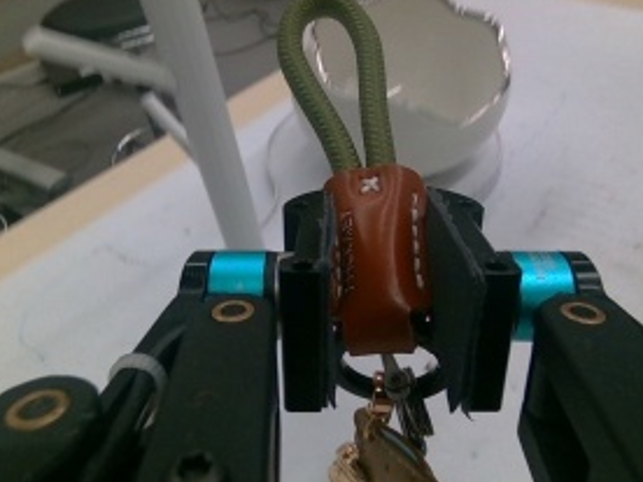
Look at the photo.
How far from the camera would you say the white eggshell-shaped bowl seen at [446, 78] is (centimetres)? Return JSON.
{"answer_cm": 33.6}
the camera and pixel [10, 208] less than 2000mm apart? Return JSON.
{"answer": true}
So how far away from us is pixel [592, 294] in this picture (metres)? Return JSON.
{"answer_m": 0.079}
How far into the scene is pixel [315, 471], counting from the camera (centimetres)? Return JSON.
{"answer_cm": 21.7}
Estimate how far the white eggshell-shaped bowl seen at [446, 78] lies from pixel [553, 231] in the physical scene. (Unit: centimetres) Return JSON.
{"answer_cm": 12.3}
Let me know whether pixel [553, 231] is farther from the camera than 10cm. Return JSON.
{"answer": true}
